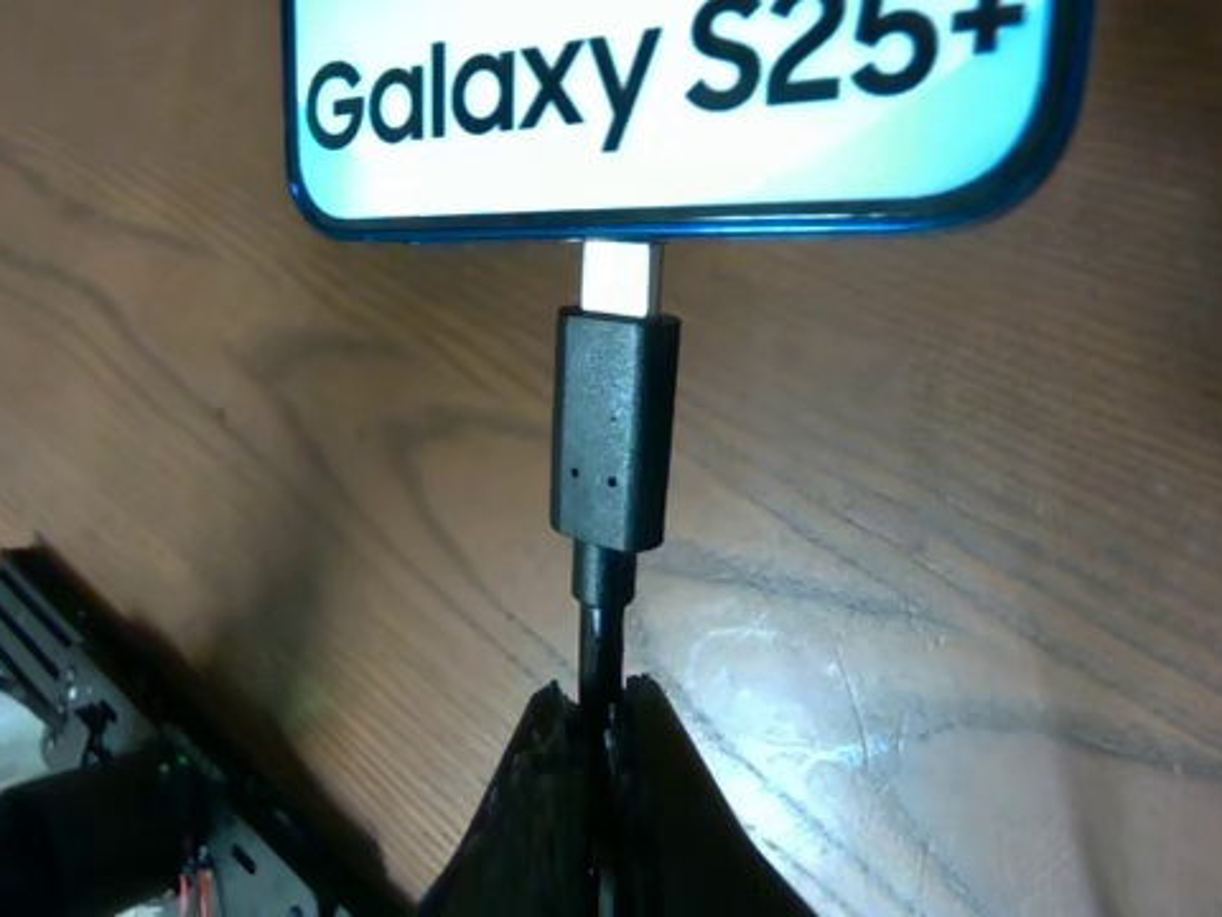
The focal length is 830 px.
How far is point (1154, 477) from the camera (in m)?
0.208
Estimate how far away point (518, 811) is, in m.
0.067
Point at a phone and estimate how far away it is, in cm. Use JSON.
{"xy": [500, 118], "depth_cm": 7.1}
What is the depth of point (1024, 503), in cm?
22.3
